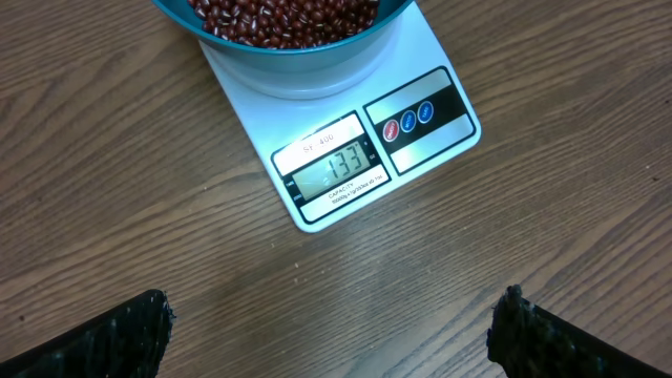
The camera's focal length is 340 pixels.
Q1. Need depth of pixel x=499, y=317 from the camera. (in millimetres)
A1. 94 millimetres

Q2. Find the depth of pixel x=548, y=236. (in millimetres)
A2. 259 millimetres

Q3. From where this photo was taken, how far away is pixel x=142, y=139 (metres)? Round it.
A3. 0.25 metres

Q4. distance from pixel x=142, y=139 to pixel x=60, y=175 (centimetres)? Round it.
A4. 6 centimetres

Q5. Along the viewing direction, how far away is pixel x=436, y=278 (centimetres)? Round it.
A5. 25 centimetres

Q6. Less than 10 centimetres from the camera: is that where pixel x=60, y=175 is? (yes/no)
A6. no

